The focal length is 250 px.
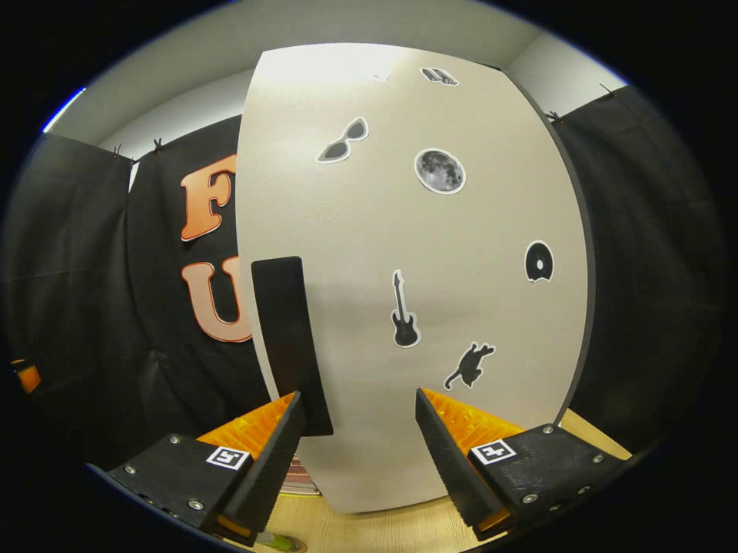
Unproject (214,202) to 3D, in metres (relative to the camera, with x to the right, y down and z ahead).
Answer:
(-0.623, -0.350, 0.814)

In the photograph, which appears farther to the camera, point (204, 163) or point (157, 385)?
point (204, 163)

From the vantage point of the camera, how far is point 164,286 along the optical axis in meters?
0.81

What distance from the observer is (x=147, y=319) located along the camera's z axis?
73.6cm

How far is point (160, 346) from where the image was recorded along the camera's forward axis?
0.76 metres

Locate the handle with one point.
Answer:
(287, 346)

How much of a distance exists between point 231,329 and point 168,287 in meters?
0.39

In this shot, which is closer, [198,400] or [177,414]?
[177,414]

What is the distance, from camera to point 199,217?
0.81m

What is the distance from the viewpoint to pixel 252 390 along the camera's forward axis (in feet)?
2.90

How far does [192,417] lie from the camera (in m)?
0.74

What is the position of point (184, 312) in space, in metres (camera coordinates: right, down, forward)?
(-0.796, 0.172, 0.838)

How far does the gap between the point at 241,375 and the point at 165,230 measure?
81.0cm

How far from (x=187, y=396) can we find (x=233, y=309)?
1.907ft

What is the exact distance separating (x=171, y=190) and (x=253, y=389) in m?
1.10

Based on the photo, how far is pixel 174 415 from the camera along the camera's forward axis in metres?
0.66

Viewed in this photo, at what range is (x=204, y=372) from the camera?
0.87 meters
